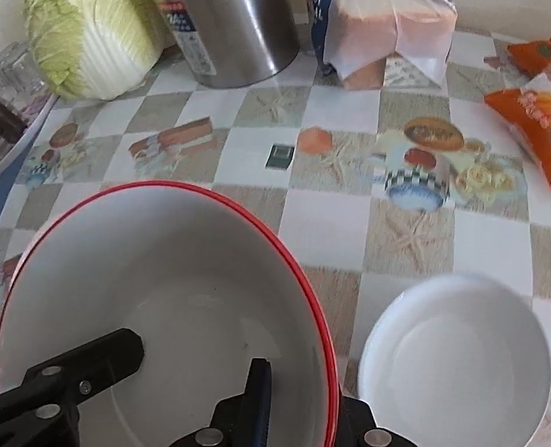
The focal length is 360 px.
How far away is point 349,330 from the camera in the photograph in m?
0.226

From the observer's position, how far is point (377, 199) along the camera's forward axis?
0.264 m

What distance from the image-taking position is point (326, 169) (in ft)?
0.934

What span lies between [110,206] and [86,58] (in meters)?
0.308

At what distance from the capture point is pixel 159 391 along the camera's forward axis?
13.0 centimetres

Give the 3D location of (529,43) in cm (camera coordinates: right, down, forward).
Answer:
(26.2, -20.6, 27.0)

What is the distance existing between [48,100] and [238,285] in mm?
495

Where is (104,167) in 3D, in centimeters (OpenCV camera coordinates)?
(-18.2, -6.5, 34.8)

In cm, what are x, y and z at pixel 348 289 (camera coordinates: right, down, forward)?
(5.1, 4.5, 23.9)

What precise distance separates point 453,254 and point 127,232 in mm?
215

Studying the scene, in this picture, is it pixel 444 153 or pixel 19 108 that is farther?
pixel 19 108

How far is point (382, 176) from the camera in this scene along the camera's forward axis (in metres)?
0.271

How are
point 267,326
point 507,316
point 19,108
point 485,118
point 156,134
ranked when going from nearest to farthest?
point 267,326 → point 507,316 → point 485,118 → point 156,134 → point 19,108

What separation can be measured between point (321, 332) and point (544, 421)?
0.742 feet

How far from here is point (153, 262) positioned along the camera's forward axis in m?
0.131

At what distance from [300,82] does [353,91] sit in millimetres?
55

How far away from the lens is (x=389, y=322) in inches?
6.95

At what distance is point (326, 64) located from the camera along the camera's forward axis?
0.294 metres

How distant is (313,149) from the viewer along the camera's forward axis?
29.5 cm

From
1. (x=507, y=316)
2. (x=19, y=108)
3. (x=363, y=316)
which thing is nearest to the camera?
(x=507, y=316)

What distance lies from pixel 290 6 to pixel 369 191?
0.728 feet

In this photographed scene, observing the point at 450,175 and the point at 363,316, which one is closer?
the point at 363,316

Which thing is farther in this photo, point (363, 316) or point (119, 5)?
point (119, 5)
